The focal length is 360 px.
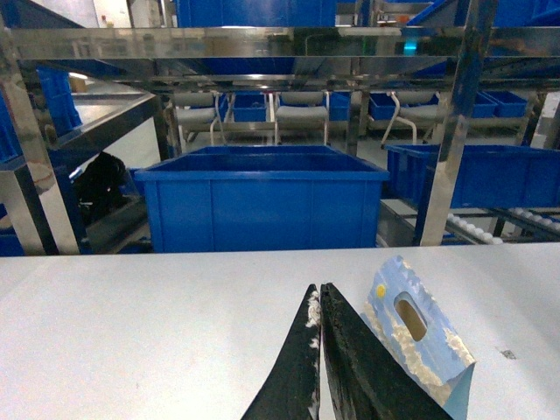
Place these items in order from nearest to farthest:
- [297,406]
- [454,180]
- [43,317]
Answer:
[297,406] → [43,317] → [454,180]

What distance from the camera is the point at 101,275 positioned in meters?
0.57

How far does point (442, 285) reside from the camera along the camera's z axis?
1.772 ft

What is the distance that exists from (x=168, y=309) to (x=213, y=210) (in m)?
0.22

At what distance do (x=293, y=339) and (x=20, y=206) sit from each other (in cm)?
68.2

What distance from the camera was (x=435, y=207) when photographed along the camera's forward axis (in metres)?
0.60

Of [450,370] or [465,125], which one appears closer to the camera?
[450,370]

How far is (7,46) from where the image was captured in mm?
476

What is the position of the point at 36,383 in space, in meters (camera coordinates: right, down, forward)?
(-0.280, 0.187, 0.386)

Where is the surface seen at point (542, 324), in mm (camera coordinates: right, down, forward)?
(337, 145, 464)

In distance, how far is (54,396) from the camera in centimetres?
37.2

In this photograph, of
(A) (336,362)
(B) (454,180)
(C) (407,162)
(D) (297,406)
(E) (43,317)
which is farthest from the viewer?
(C) (407,162)

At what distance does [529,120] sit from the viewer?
1266 millimetres

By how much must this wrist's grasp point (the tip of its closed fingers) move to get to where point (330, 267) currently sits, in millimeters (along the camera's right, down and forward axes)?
(60, 62, 482)

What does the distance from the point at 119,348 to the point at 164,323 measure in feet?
0.20

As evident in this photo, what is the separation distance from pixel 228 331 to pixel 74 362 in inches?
7.20

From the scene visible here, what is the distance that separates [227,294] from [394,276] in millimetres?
280

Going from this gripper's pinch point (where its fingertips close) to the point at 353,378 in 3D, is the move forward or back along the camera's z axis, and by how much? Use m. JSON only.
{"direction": "back", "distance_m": 0.028}

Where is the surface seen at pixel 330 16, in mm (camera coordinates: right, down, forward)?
(87, -418, 734)

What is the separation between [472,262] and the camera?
58.9cm

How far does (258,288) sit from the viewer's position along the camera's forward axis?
54.0 cm

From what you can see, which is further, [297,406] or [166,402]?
[166,402]

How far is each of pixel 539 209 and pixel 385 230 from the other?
2.140ft

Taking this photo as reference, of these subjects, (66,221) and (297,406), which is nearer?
(297,406)

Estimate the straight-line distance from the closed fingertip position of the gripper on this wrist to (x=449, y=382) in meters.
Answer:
0.21

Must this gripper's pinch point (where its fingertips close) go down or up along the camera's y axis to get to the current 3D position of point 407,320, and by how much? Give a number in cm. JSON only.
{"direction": "down", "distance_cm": 7.0}

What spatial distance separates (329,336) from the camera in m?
0.09
